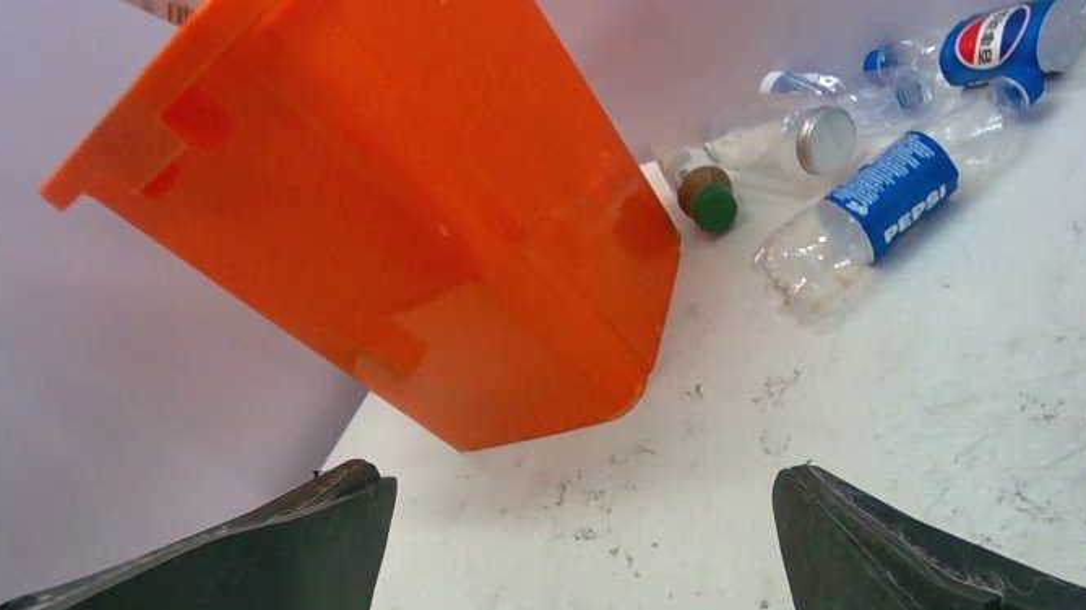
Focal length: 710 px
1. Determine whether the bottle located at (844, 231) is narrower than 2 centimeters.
No
